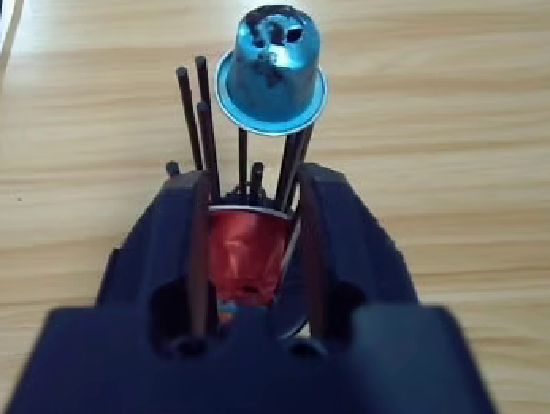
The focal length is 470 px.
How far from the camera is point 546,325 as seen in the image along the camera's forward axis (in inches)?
13.29

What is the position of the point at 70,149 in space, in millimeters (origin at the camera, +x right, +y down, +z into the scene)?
(-157, -44, 353)

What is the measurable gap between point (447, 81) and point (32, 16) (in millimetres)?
362

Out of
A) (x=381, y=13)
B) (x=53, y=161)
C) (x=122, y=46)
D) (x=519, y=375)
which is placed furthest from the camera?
(x=381, y=13)

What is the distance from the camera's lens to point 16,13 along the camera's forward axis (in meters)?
0.394

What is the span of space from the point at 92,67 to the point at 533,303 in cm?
38.2

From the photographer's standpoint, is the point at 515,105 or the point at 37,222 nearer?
the point at 37,222

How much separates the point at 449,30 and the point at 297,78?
351 mm

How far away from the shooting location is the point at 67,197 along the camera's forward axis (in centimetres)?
34.0

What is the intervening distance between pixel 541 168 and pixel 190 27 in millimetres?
311

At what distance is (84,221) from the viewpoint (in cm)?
33.4

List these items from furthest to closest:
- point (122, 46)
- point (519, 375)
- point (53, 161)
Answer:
1. point (122, 46)
2. point (53, 161)
3. point (519, 375)

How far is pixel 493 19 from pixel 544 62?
0.193 ft

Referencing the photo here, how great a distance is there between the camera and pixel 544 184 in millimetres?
378

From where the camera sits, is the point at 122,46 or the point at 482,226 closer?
the point at 482,226

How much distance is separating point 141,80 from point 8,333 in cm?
21.4

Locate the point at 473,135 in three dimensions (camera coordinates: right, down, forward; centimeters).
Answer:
(16.0, -5.8, 38.9)

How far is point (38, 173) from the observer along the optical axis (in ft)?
1.129

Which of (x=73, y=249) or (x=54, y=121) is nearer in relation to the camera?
(x=73, y=249)

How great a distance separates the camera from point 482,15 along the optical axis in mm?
435

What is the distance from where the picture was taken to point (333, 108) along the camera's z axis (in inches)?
15.22

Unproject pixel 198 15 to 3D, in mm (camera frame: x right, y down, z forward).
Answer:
(-67, -169, 409)

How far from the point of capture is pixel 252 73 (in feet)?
0.430
